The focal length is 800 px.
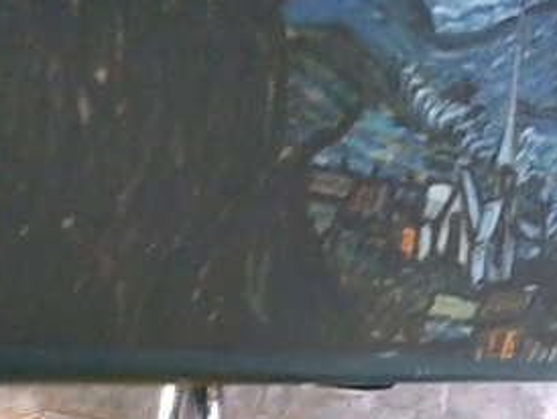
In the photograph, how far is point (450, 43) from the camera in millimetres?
86

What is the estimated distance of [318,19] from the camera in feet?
0.240

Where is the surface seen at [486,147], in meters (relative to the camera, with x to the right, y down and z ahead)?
(0.022, -0.007, 0.092)

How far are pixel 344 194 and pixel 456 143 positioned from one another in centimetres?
1.8

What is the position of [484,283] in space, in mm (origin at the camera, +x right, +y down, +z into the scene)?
(23, 8, 93)

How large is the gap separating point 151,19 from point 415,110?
3.2cm

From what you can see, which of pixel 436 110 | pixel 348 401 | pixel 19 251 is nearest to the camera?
pixel 19 251

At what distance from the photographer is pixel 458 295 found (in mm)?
90

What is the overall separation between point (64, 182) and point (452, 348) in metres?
0.051

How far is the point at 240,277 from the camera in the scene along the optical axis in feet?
0.224

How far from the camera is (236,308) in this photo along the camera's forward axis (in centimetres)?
6.8

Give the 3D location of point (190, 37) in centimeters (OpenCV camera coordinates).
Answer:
(-0.7, -1.3, 6.3)

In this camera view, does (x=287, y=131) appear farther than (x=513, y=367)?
No

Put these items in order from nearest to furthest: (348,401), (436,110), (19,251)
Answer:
(19,251) < (436,110) < (348,401)

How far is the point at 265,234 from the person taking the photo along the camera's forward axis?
7.0 centimetres

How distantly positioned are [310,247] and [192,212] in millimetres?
14

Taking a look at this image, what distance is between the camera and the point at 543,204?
3.98 inches

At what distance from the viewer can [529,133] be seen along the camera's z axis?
0.321 ft

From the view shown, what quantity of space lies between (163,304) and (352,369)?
24mm

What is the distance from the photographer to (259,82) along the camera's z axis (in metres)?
0.069

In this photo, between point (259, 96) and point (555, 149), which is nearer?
point (259, 96)

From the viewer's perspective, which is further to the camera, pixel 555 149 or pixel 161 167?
pixel 555 149

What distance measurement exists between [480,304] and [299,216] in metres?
0.031
